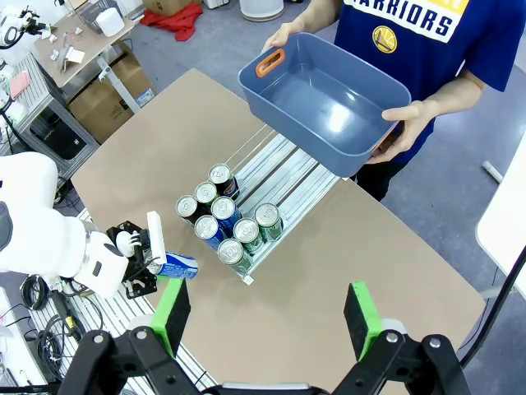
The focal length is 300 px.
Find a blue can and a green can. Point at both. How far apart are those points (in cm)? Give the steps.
Blue can: at (209, 230), depth ≈ 60.5 cm
Green can: at (269, 220), depth ≈ 60.0 cm
Gap in the image plane ≈ 12.4 cm
Depth gap = 60.5 - 60.0 = 0.5 cm
Straight-line distance = √(gap in the image plane² + depth gap²) = √(12.4² + 0.5²) = 12.4 cm
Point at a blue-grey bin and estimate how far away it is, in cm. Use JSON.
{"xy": [320, 96], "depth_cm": 59.6}
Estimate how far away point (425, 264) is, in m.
0.652
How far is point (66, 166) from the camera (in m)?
1.747
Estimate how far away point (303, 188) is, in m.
0.760
